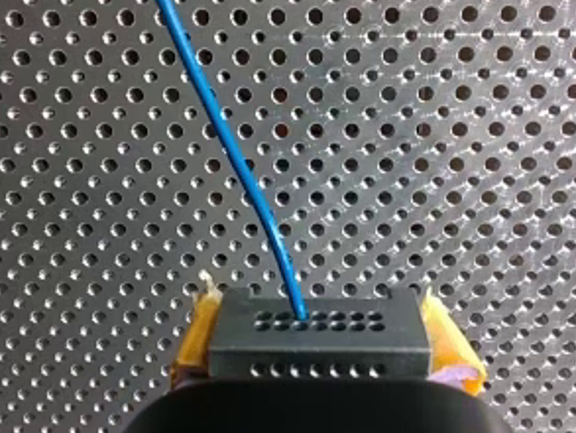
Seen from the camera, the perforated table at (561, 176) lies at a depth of 33.5 cm.
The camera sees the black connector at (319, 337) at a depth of 10.6 cm.
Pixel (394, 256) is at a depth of 35.8 cm.
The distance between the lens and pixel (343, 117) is 33.2 cm.
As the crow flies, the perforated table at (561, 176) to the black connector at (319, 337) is 27.7 cm.
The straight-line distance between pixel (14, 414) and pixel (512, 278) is 34.7 cm.
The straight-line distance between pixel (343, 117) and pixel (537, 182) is 11.9 cm.
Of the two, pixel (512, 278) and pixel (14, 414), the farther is pixel (14, 414).
